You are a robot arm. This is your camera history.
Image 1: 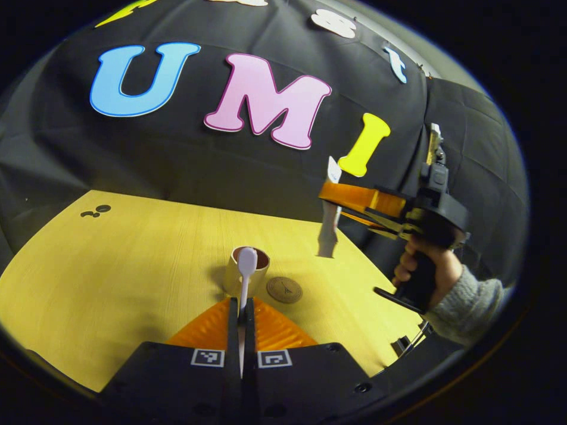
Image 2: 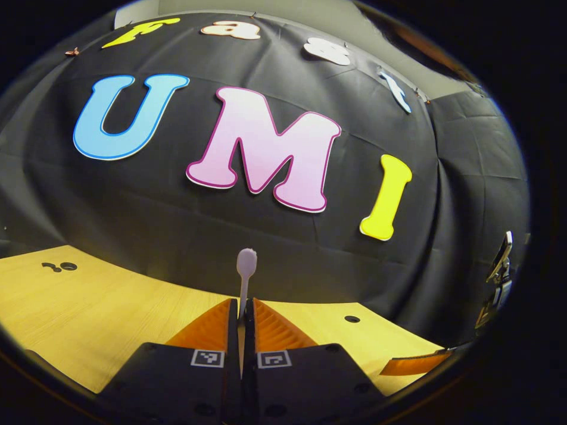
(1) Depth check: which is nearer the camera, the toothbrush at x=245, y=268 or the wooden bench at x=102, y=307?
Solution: The toothbrush.
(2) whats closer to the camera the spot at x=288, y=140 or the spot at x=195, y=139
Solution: The spot at x=195, y=139.
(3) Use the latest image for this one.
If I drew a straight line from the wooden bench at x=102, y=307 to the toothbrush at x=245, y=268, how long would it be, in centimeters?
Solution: Approx. 34.6 centimeters.
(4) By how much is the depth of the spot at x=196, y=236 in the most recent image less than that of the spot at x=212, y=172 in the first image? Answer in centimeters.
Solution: 15.7 centimeters.
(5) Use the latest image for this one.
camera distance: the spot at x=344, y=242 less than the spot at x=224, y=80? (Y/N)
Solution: N.
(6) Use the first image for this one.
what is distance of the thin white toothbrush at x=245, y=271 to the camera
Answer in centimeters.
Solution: Approx. 13.4 centimeters.
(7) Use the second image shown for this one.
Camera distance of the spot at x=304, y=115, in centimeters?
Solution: Approx. 46.1 centimeters.
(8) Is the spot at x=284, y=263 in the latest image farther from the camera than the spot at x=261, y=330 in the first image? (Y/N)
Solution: Y.
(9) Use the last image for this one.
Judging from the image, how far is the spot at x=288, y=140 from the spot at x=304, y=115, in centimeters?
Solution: Approx. 10.4 centimeters.
